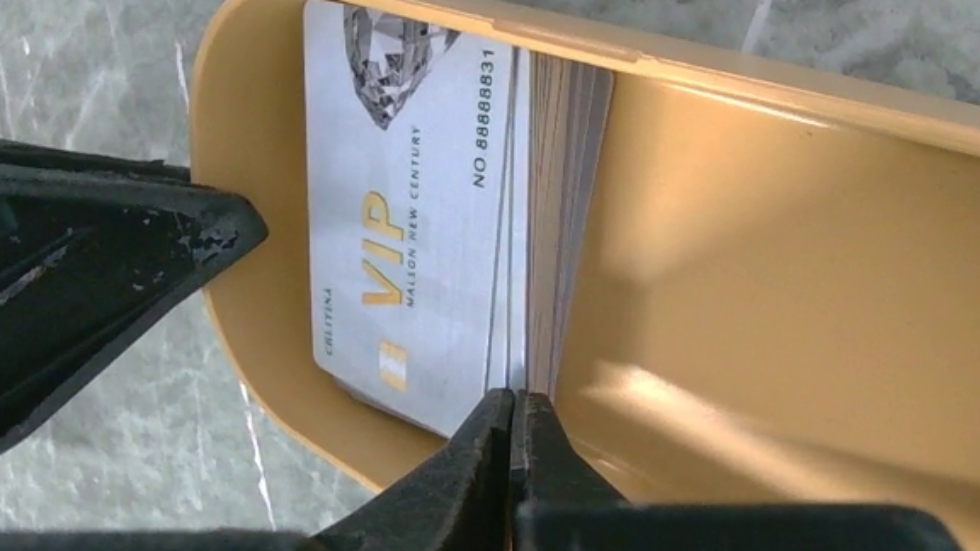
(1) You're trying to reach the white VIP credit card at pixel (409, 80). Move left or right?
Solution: left
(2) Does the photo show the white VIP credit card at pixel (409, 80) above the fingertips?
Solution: yes
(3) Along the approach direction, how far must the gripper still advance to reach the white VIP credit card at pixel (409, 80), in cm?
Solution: 4.2cm
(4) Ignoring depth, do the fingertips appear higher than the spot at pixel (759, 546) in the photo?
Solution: yes
